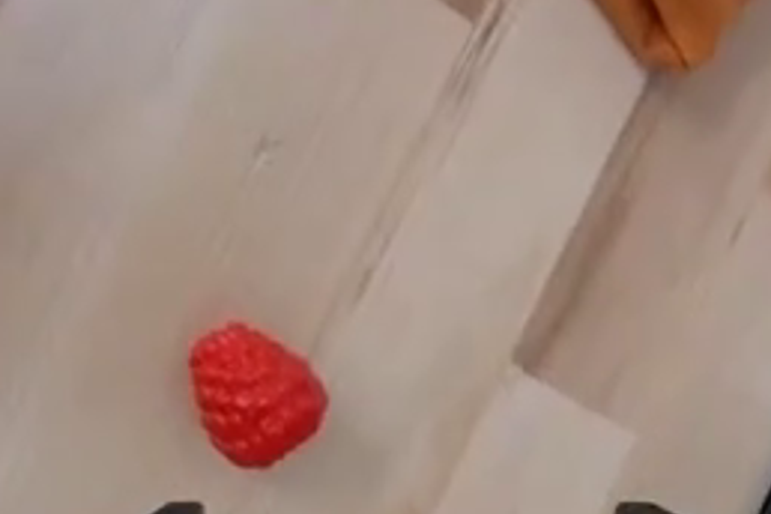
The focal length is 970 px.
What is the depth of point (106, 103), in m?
0.17
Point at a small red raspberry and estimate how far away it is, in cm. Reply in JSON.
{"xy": [255, 381], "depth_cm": 17.8}
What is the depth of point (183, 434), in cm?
18.9
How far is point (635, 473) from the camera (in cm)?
23.8
